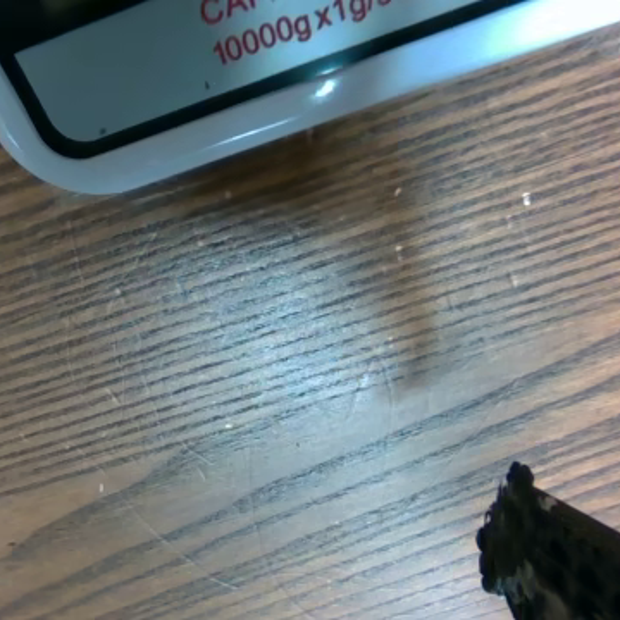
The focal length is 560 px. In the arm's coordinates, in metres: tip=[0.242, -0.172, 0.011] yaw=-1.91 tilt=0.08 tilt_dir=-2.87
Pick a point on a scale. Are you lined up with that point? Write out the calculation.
Scale: pixel (126, 88)
Going straight down, the gripper lands at: (225, 419)
Offset right in the picture ~ -0.012 m
Offset up in the picture ~ 0.067 m
Picture right, in the arm's axes = (cos(yaw), sin(yaw)) = (cos(-1.91), sin(-1.91)) = (-0.333, -0.943)
Picture up, in the arm's axes = (-sin(yaw), cos(yaw)) = (0.943, -0.333)
Move = offset right * picture right + offset up * picture up = -0.012 * (-0.333, -0.943) + 0.067 * (0.943, -0.333) = (0.067, -0.011) m
New position = tip + move = (0.242, -0.172) + (0.067, -0.011) = (0.309, -0.183) m
Distance to move = sqrt(0.067**2 + (-0.011)**2) = 0.068 m
Lined up (within 0.02 m)? 0.068 >= 0.02, so no
